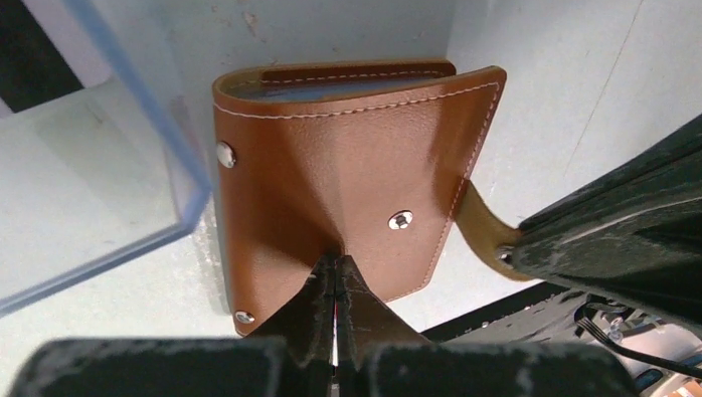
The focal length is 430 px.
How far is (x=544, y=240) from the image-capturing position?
12.5cm

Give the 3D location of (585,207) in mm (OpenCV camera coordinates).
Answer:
(64, 3, 120)

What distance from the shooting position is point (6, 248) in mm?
112

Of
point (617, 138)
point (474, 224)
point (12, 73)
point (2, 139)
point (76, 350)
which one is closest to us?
point (76, 350)

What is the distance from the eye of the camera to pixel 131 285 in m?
0.138

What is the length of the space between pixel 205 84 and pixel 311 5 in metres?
0.032

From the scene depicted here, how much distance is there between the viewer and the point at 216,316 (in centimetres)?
16.5

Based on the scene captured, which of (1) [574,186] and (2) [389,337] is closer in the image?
(2) [389,337]

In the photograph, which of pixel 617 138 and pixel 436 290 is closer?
pixel 617 138

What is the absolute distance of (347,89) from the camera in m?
0.115

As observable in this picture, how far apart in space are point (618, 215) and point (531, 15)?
2.55 inches

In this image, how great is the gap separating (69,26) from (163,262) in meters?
0.083

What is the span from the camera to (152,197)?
0.120 m

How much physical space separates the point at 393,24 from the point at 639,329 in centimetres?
41.8

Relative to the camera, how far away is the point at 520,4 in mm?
128

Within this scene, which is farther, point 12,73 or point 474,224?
point 474,224

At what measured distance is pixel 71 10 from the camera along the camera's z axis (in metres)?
0.070

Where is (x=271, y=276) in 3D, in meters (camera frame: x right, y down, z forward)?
(-0.026, 0.026, 0.139)

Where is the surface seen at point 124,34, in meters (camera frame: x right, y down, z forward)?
(-0.049, -0.035, 0.092)

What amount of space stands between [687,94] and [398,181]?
15.6 centimetres

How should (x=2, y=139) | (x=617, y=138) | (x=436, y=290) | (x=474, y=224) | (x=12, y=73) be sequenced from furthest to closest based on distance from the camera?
(x=436, y=290) > (x=617, y=138) > (x=474, y=224) > (x=2, y=139) > (x=12, y=73)

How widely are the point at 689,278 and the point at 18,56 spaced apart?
160 mm

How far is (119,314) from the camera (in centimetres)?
14.4
